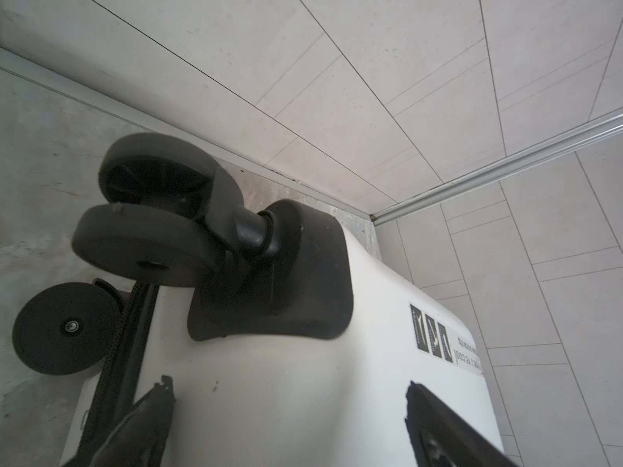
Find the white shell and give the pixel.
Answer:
[373,283]

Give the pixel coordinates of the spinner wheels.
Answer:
(146, 242)

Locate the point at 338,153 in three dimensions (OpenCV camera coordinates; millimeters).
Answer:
(50, -144, 521)

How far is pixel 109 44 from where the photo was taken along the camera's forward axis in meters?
0.274

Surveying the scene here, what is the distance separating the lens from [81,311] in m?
0.170

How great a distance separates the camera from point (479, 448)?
66 mm

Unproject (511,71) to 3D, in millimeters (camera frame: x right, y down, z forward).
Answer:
(287, -218, 416)

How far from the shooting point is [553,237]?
0.623 metres

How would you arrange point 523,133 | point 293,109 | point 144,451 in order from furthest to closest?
point 523,133, point 293,109, point 144,451

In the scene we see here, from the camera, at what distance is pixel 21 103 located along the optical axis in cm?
21.1

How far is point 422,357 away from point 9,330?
286mm

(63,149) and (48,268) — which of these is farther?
(63,149)

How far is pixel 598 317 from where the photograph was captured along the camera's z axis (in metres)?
0.561

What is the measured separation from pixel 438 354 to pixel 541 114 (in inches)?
20.90

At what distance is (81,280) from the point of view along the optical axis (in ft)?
0.678

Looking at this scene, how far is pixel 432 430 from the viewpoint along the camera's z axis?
0.078 metres

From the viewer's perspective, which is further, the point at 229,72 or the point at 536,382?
the point at 536,382

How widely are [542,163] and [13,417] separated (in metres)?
0.926

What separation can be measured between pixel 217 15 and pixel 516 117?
52.0cm
